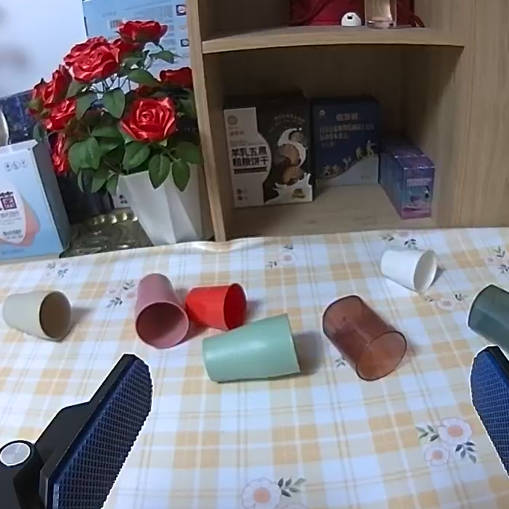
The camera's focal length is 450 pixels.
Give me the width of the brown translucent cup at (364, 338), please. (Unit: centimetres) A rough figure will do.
It's about 6 cm across.
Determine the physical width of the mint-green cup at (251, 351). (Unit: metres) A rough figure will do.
0.06 m
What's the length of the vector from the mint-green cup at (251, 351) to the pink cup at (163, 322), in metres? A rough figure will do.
Close to 0.17 m.
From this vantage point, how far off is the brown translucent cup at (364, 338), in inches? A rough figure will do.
19 in from the camera.
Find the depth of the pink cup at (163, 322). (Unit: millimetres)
588 mm or so.
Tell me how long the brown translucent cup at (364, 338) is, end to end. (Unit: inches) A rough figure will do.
That's around 4 in.
